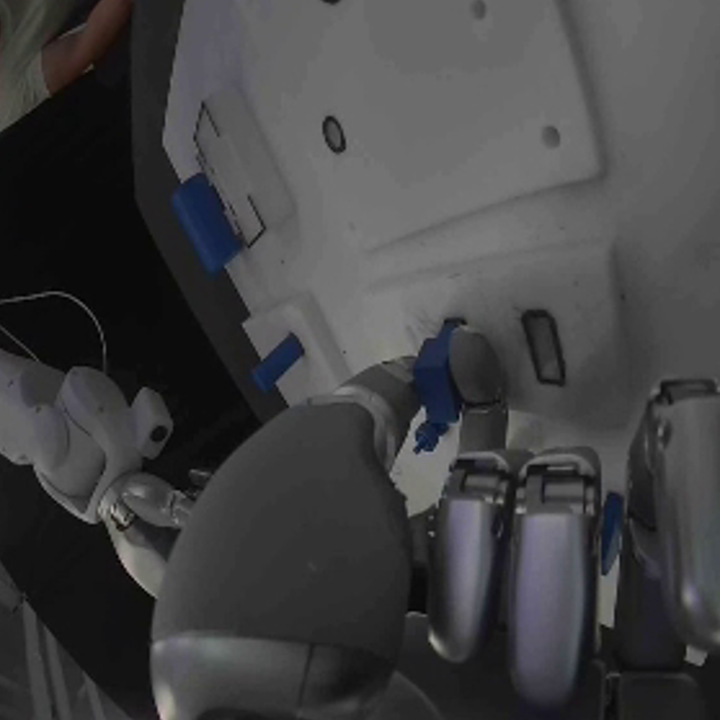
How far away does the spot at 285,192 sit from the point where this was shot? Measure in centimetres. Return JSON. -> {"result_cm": 18.6}
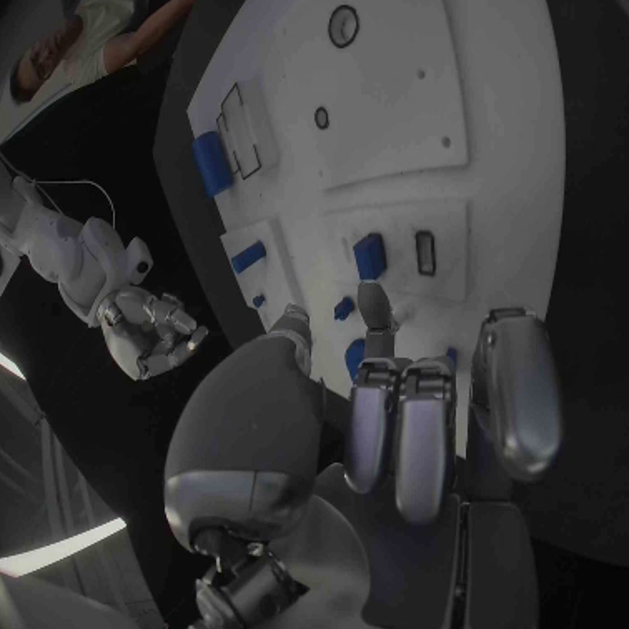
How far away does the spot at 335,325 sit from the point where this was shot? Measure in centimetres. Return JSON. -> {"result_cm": 25.0}
